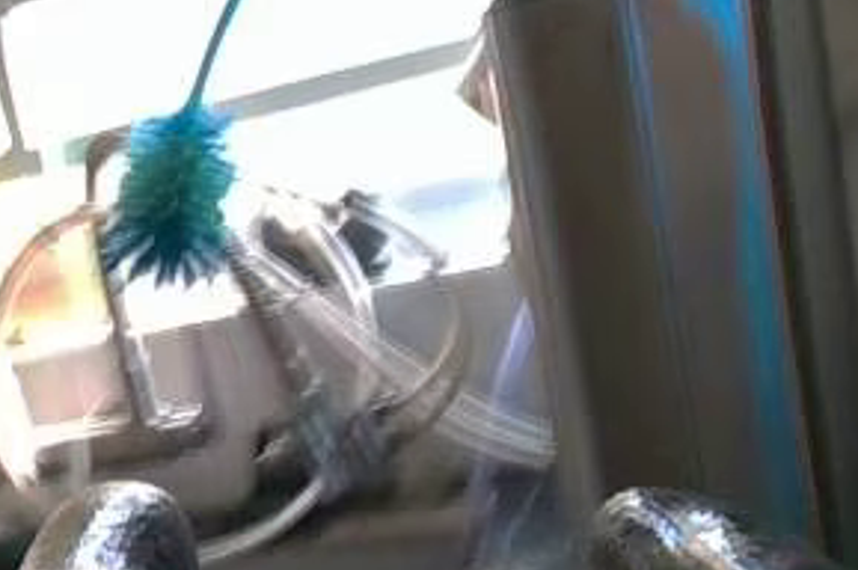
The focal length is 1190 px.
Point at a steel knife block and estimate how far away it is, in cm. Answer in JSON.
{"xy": [678, 241], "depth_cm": 37.1}
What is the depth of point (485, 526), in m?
0.611
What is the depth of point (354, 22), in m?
0.702
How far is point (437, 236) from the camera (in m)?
0.718
